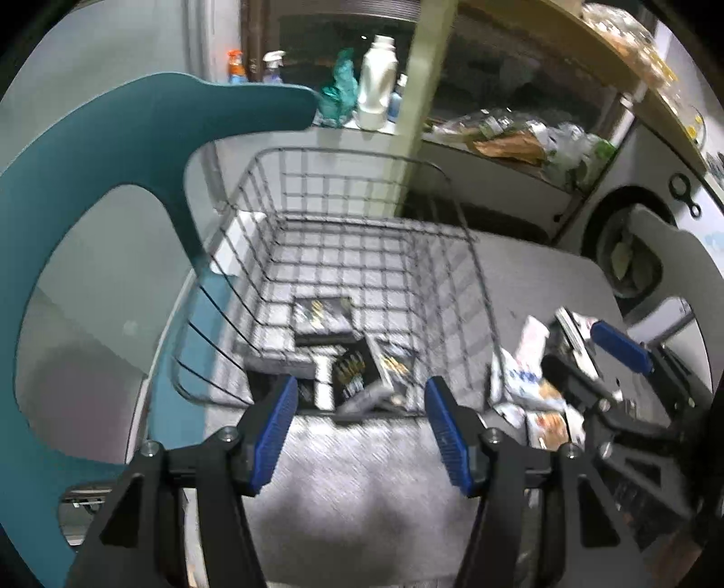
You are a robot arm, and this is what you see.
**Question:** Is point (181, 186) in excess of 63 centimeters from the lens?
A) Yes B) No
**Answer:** B)

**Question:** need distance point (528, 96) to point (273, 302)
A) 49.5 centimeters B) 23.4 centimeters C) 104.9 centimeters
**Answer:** C)

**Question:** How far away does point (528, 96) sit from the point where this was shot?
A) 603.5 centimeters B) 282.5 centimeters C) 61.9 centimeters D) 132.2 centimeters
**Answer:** C)

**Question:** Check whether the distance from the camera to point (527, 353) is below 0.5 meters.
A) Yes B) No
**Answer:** A)

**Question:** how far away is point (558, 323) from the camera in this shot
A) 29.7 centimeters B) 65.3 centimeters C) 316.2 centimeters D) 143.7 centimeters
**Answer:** A)

